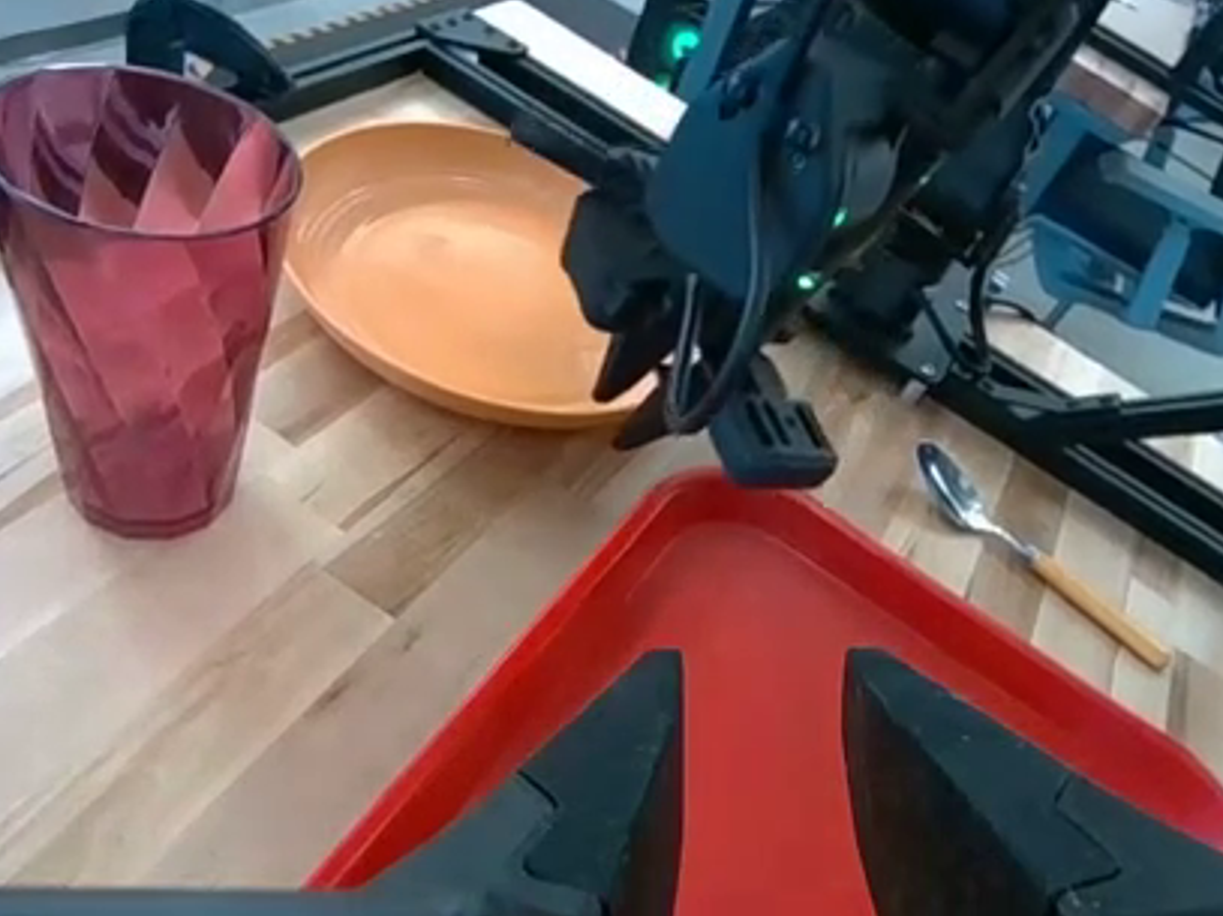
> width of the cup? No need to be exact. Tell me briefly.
It measures about 8 centimetres.
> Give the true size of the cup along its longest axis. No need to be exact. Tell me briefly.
My estimate is 16 centimetres.
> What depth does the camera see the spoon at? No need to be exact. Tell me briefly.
Its depth is about 60 centimetres.
